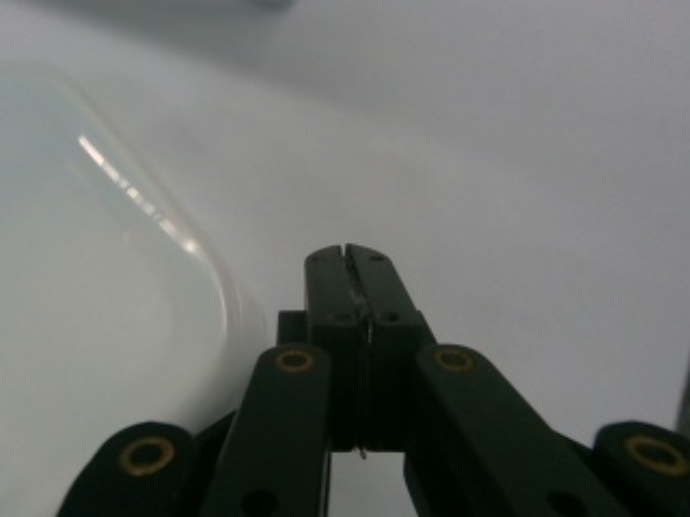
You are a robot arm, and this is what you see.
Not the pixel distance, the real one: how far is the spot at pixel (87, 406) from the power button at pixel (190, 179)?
No power button in view, so I can't say.

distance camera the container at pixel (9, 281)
Estimated at 18.1 centimetres.

